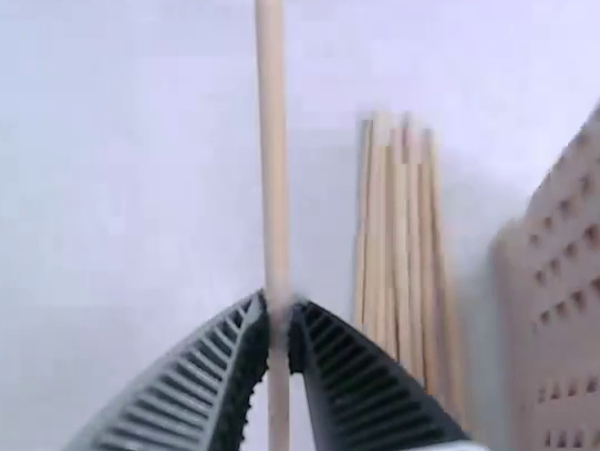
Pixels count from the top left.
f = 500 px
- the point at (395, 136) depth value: 0.261 metres
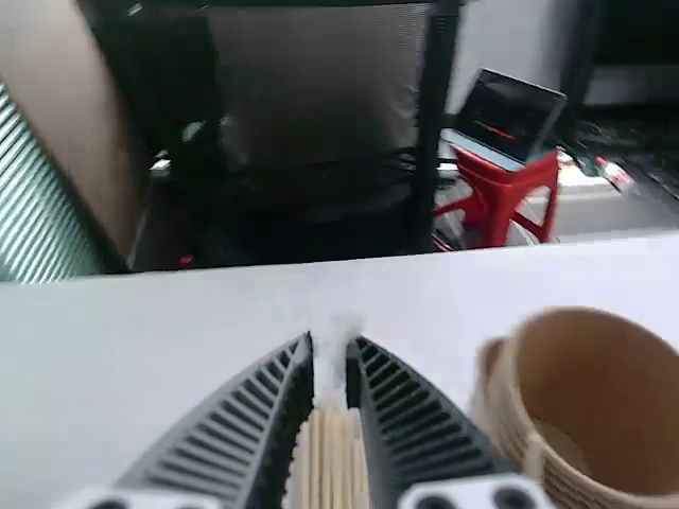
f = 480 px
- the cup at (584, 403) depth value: 0.218 metres
